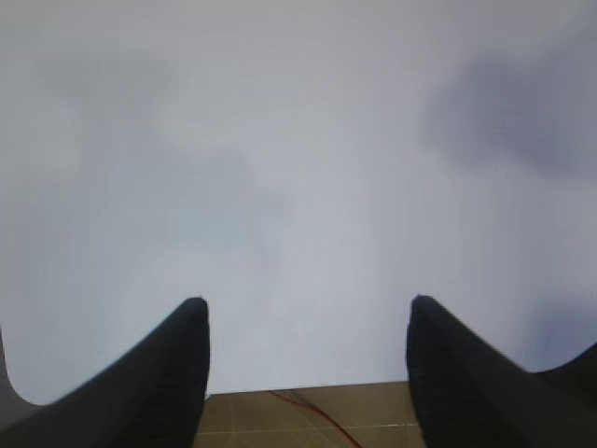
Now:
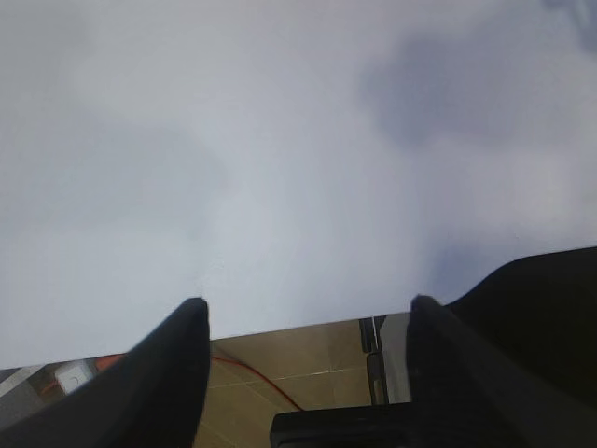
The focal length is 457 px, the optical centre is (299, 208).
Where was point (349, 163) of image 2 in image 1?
[445, 218]
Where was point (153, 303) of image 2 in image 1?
[249, 347]
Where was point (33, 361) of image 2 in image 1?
hidden
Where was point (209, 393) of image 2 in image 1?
[280, 436]
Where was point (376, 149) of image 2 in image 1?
[473, 205]
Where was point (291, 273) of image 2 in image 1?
[384, 325]
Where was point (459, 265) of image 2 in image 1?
[565, 328]
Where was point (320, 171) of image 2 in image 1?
[415, 225]
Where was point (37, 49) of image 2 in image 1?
[159, 112]
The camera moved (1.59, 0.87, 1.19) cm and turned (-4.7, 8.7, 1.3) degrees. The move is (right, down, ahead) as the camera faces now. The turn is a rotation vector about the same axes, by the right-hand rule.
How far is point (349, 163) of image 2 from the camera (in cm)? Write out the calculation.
Same point in image 1: (445, 218)
Lens distortion: small
With the camera's turn undone = (445, 218) rotated by (4.7, -8.7, -1.3) degrees = (371, 178)
Disparity in x = 371 − 349 = 22 px
Pixels from centre = 371 − 299 = 72 px
Depth = (focal length × move right − pixels from centre × move ahead) / disparity = (457 × 1.59 − 72 × 1.19) / 22 = (726.63 − 85.68) / 22 = 640.95 / 22 = 29.1 cm
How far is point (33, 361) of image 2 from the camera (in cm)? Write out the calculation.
Same point in image 1: hidden, so can't triangulate
Depth ≈ 32.3 cm
